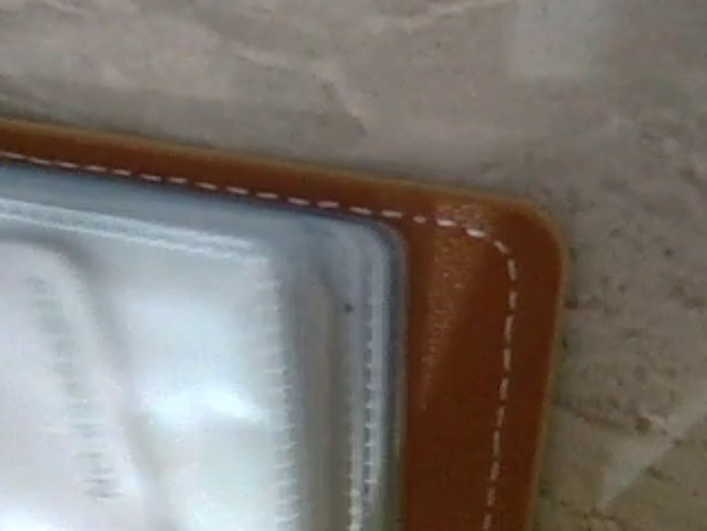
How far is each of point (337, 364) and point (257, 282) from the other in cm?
1.1

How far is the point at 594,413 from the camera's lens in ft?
0.258

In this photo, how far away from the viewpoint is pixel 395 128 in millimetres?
76

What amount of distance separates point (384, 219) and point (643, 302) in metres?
0.024

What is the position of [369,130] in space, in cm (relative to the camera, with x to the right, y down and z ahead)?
(0.2, -1.2, 7.7)

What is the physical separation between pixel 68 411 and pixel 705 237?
6.4 centimetres

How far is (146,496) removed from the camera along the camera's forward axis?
9.2cm

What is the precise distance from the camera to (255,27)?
78mm

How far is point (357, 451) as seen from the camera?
0.084 m

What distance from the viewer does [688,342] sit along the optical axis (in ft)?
0.238

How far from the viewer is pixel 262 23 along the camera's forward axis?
7.7cm

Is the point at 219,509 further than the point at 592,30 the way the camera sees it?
Yes

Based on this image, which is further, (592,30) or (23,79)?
(23,79)

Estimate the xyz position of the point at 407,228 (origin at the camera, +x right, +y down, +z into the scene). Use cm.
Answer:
(0.5, -0.3, 7.6)

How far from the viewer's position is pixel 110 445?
0.091 metres

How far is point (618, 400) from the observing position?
0.077 metres

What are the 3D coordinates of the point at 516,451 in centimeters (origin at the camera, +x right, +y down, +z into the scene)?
(1.5, 1.8, 8.1)

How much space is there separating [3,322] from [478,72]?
0.053 meters

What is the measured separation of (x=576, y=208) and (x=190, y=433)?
0.043 m

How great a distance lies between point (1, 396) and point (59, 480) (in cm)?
1.1
